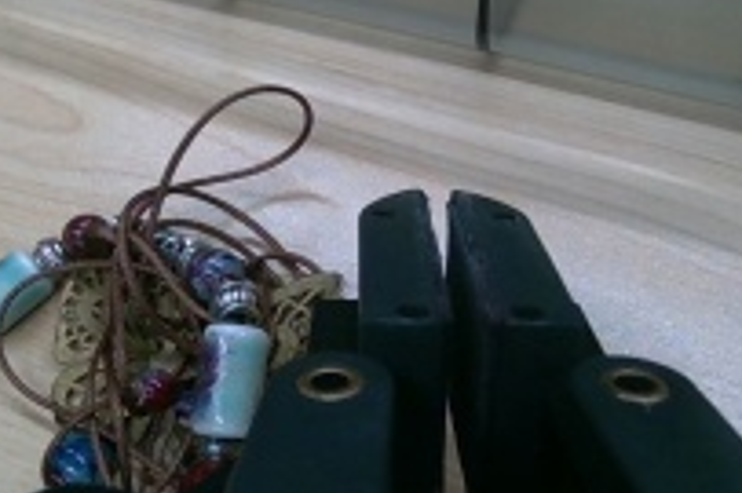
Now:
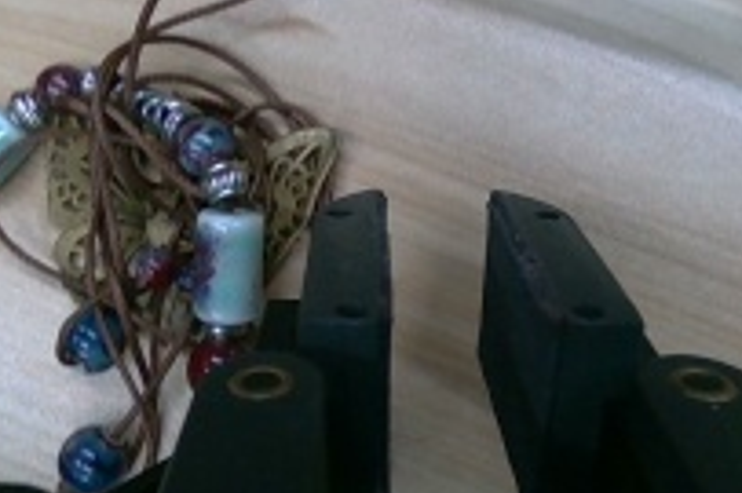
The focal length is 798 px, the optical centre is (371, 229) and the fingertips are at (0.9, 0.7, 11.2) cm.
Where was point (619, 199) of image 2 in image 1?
[618, 339]
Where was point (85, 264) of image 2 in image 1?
[83, 401]
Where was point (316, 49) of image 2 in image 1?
[323, 216]
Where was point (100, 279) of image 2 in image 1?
[99, 404]
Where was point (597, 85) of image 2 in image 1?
[579, 244]
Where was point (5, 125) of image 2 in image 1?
[29, 265]
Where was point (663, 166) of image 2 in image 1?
[651, 310]
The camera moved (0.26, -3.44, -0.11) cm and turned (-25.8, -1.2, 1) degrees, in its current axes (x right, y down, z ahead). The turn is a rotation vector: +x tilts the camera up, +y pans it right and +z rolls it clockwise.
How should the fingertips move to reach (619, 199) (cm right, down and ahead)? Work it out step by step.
Match in image 1: (618, 339)
Lens distortion: small
Without the rotation = (618, 339) rotated by (25.8, 1.2, -1) degrees = (646, -35)
Parallax in y = -35 - 199 = -234 px
Pixels from centre = -35 - 229 = -264 px
Depth = (focal length * move down - pixels from centre * move ahead) / parallax = (798 * (-3.44) - (-264) * (-0.11)) / (-234) = (-2745.12 - 29.04) / (-234) = -2774.16 / (-234) = 11.9 cm
Right of the camera = (x - centre x) * depth / focal length = (619 - 371) * 11.9 / 798 = 3.7 cm
Down from the camera = (y - centre y) * depth / focal length = (199 - 229) * 11.9 / 798 = -0.4 cm
Offset = (right, down, depth) - fingertips = (3.7, -0.4, 11.9) - (0.9, 0.7, 11.2) = (2.8, -1.1, 0.7) cm
Between the fingers? maybe
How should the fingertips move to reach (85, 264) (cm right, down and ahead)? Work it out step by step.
Match in image 1: (83, 401)
Lens distortion: small
Without the rotation = (83, 401) rotated by (25.8, 1.2, -1) degrees = (101, 40)
Parallax in y = 40 - 264 = -224 px
Pixels from centre = 40 - 229 = -189 px
Depth = (focal length * move down - pixels from centre * move ahead) / parallax = (798 * (-3.44) - (-189) * (-0.11)) / (-224) = (-2745.12 - 20.79) / (-224) = -2765.91 / (-224) = 12.3 cm
Right of the camera = (x - centre x) * depth / focal length = (85 - 371) * 12.3 / 798 = -4.4 cm
Down from the camera = (y - centre y) * depth / focal length = (264 - 229) * 12.3 / 798 = 0.5 cm
Offset = (right, down, depth) - fingertips = (-4.4, 0.5, 12.3) - (0.9, 0.7, 11.2) = (-5.3, -0.2, 1.1) cm
Between the fingers? no
